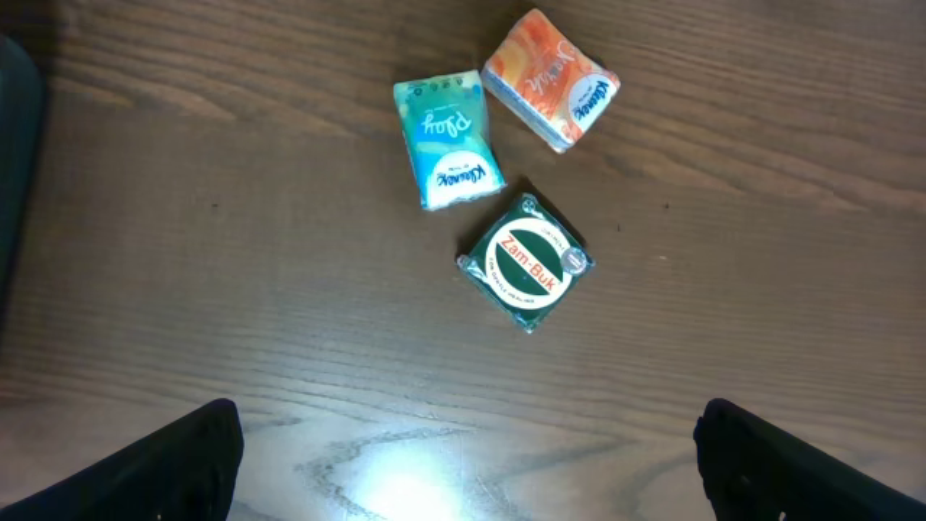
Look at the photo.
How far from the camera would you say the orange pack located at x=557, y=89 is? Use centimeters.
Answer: Estimated at 28.5 centimeters.
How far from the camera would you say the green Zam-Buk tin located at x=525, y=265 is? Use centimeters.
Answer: Estimated at 29.0 centimeters.
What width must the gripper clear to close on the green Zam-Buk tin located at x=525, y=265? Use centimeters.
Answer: Around 6.1 centimeters across.
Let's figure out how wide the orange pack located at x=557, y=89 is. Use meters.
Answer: Probably around 0.073 meters.
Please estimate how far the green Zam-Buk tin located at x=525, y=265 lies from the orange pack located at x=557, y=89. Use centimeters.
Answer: They're about 10.9 centimeters apart.
